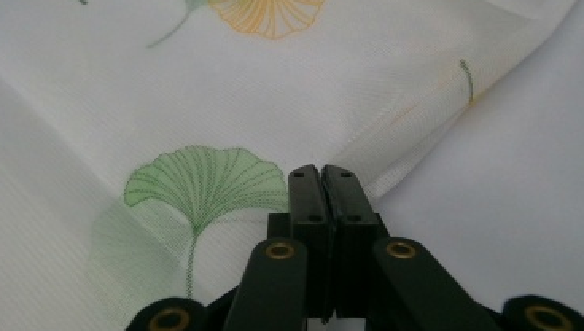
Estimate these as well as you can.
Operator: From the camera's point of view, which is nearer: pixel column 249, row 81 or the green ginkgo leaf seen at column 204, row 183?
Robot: The green ginkgo leaf seen at column 204, row 183
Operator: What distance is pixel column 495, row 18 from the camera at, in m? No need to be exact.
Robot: 0.17 m
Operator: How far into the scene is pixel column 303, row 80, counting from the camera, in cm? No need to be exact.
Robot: 15 cm
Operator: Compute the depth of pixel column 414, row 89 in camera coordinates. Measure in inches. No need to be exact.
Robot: 5 in
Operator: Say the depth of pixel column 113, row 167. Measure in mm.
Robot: 129 mm
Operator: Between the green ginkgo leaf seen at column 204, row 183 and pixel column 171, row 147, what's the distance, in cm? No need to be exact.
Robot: 2 cm
